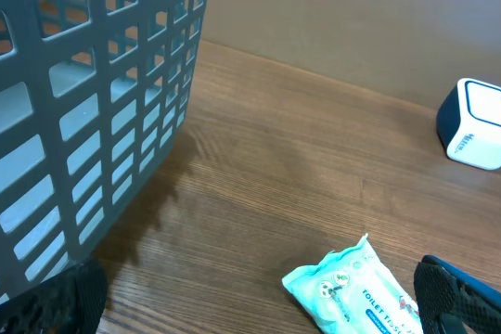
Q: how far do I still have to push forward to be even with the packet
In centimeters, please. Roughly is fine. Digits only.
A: 9
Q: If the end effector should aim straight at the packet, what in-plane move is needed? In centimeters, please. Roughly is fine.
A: right 6, down 11
